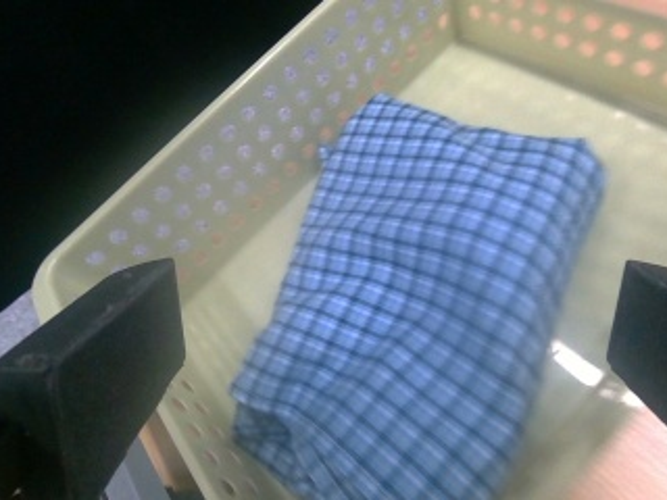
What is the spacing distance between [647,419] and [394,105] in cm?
18.0

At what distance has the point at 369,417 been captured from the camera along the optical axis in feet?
0.575

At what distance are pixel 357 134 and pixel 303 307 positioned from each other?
0.095 metres

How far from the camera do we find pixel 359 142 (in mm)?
233

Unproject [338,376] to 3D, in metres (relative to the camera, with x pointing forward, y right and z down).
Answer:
(0.192, 0.003, 0.053)

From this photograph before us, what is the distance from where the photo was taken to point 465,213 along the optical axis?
0.585 feet

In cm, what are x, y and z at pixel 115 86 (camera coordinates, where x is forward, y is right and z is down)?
(63.2, -29.8, -22.5)

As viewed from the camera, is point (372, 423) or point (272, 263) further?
point (272, 263)

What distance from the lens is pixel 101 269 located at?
0.232 metres

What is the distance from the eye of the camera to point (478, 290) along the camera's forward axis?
0.552 feet

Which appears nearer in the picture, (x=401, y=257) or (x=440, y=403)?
(x=440, y=403)

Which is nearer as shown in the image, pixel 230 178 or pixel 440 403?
pixel 440 403

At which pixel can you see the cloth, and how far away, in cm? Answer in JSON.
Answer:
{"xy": [434, 303], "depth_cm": 18.3}

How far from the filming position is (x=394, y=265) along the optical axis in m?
0.197

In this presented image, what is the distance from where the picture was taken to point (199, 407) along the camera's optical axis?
0.221 meters

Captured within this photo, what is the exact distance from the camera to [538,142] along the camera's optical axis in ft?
0.644

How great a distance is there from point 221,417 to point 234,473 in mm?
43

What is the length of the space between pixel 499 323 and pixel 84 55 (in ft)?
2.120
